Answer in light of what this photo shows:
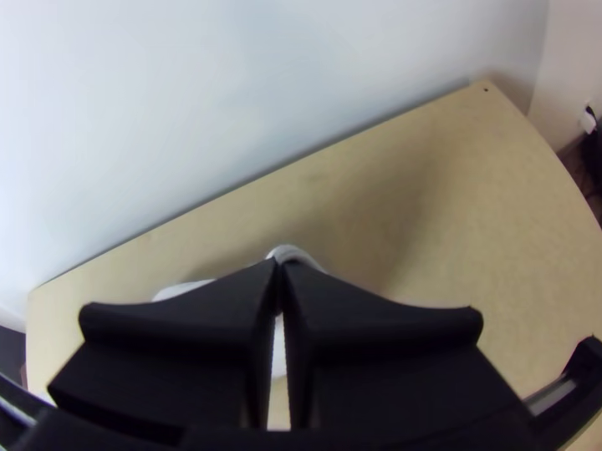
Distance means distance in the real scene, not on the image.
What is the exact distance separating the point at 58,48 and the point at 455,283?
1.594ft

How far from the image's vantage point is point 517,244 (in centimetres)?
24.6

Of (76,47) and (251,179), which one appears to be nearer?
(76,47)

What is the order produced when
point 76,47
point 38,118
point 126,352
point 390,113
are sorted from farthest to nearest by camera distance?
point 390,113, point 38,118, point 76,47, point 126,352

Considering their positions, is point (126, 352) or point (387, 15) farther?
point (387, 15)

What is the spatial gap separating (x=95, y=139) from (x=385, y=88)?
1.345ft

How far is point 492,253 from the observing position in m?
0.26

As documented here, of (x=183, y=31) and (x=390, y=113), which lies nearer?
(x=183, y=31)

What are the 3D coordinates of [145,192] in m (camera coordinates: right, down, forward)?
(-0.245, -0.048, 0.407)

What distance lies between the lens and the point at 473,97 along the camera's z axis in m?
0.33

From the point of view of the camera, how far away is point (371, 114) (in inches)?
15.94

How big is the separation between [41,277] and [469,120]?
3.219ft

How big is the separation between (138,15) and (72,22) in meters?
0.08

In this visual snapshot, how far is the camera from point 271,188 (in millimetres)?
388

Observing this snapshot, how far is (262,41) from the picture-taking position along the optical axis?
0.26m

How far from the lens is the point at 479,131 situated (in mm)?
308

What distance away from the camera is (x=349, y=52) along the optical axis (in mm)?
301

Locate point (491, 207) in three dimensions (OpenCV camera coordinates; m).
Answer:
(0.215, -0.013, 0.272)

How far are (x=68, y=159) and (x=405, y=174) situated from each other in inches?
17.88

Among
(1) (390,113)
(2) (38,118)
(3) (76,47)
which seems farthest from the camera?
(1) (390,113)

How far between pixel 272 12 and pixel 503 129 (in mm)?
321

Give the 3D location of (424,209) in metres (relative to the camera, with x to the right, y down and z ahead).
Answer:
(0.139, -0.015, 0.303)

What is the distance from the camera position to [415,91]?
381mm
